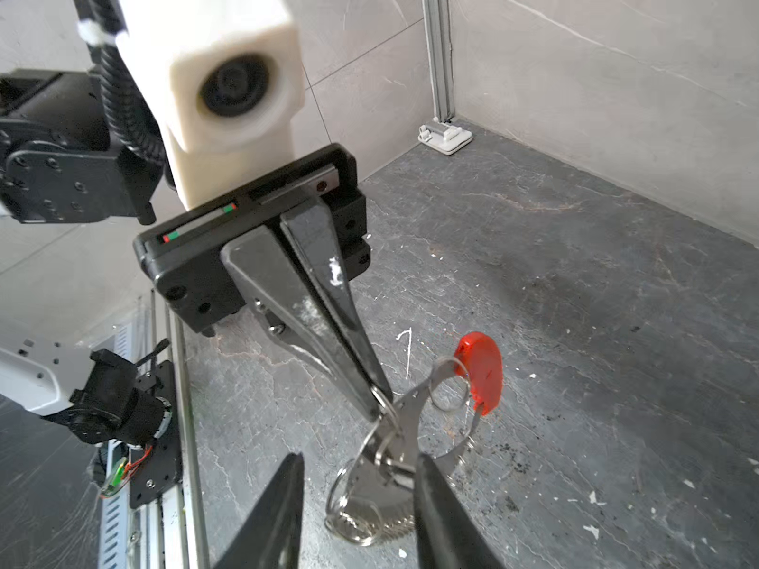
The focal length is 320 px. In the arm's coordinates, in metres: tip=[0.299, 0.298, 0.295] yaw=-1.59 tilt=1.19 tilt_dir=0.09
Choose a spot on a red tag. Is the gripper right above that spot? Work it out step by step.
Red tag: pixel (477, 352)
Going straight down, the gripper lands at: (382, 493)
Gap right in the image ~ 0.051 m
Gap up in the image ~ 0.059 m
Image right, in the arm's axes = (cos(yaw), sin(yaw)) = (cos(-1.59), sin(-1.59)) = (-0.019, -1.000)
Image up, in the arm's axes = (-sin(yaw), cos(yaw)) = (1.000, -0.019)
Move = gap right * image right + gap up * image up = 0.051 * (-0.019, -1.000) + 0.059 * (1.000, -0.019) = (0.058, -0.052) m
Target = tip + move = (0.299, 0.298) + (0.058, -0.052) = (0.357, 0.246) m
Length of the move = sqrt(0.058**2 + (-0.052)**2) = 0.078 m
Lined up (within 0.02 m)? 0.078 >= 0.02, so no
